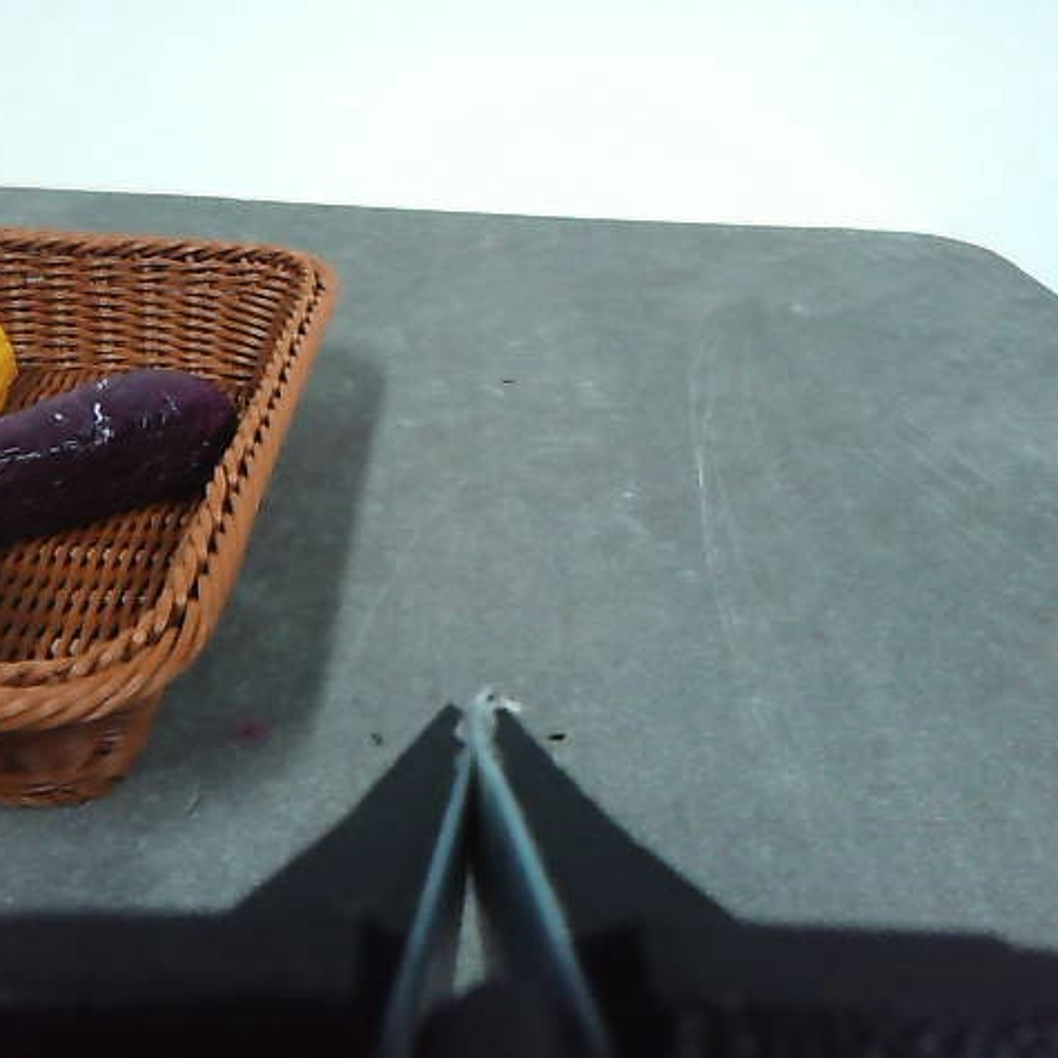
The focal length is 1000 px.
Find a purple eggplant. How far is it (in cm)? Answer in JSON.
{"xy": [134, 439], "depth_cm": 33.1}
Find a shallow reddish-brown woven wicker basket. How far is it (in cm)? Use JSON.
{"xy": [99, 611], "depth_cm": 31.0}
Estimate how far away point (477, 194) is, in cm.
70.6
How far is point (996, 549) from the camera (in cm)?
39.8
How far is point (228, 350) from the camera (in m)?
0.439
